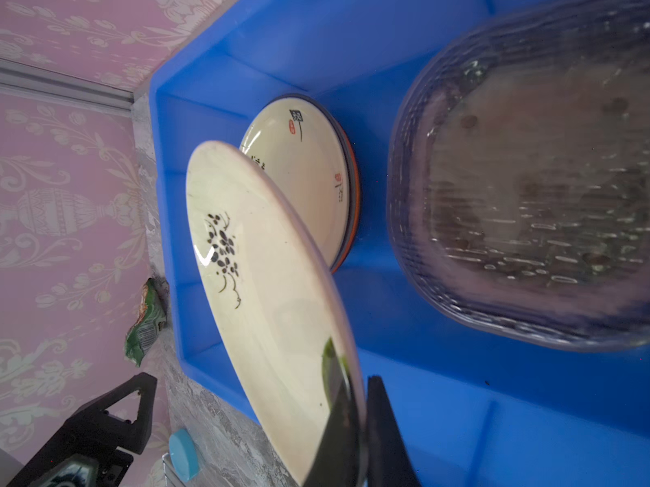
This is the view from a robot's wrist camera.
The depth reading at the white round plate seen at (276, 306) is 6 inches.
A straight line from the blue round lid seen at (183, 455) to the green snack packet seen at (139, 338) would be 9 inches long.
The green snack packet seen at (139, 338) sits 19 inches from the camera.
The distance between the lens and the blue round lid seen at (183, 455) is 20 inches.
